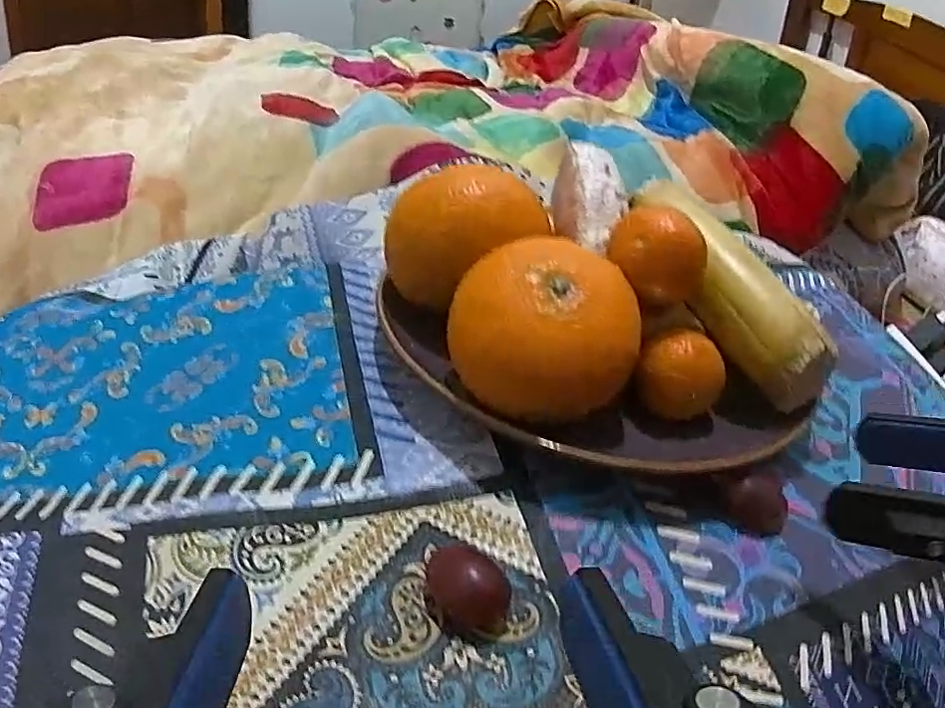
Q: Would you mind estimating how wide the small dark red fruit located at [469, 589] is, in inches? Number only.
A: 0.9
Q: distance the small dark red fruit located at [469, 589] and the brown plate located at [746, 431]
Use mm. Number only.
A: 123
